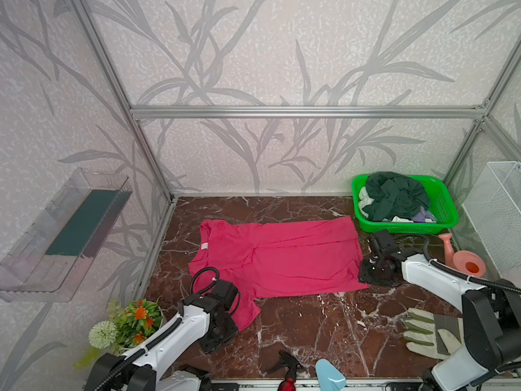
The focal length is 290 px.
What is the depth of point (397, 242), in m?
1.086
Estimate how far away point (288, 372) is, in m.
0.782
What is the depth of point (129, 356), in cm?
44.8
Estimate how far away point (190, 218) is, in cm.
116.6
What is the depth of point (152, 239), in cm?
114.5
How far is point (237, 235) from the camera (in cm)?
108.6
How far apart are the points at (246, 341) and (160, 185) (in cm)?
72.4
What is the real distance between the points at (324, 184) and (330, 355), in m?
0.695
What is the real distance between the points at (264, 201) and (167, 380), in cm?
77.5
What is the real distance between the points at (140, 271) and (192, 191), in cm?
40.2
